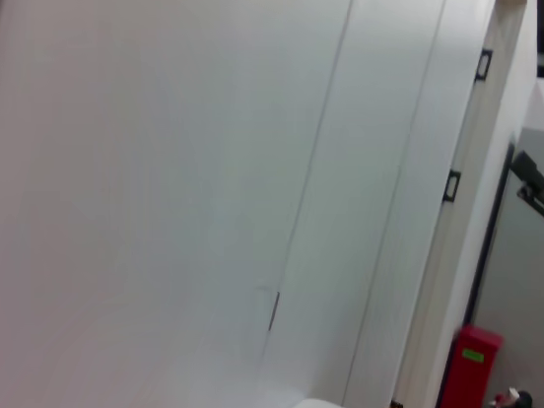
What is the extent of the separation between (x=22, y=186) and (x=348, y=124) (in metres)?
0.460

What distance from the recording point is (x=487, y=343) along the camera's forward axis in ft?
5.473

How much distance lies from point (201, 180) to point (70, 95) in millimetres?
147

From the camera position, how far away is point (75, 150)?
0.323 metres

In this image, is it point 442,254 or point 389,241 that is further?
point 442,254

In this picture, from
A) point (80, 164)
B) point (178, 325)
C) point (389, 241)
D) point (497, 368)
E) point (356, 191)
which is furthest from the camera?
point (497, 368)

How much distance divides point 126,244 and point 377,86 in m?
0.474

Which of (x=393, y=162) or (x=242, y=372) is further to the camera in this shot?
(x=393, y=162)

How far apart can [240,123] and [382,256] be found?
0.547 m

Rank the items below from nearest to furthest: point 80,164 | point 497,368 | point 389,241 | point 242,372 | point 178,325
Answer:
point 80,164 < point 178,325 < point 242,372 < point 389,241 < point 497,368

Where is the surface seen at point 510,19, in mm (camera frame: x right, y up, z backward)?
(573, 445, -1461)

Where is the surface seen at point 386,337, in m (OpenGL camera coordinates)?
(0.207, -0.242, -1.080)

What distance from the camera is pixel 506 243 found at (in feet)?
5.799

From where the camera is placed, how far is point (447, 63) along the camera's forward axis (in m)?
1.044

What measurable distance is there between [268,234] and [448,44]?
620 millimetres

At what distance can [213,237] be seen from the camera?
0.479 meters

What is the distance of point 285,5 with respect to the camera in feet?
1.634

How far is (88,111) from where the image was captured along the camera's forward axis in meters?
0.325

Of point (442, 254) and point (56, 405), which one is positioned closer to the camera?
point (56, 405)

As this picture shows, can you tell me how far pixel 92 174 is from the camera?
34.0 centimetres

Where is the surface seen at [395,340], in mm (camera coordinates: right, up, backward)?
(236, -261, -1141)

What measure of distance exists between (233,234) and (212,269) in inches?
1.43

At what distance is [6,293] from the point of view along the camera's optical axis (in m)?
0.308
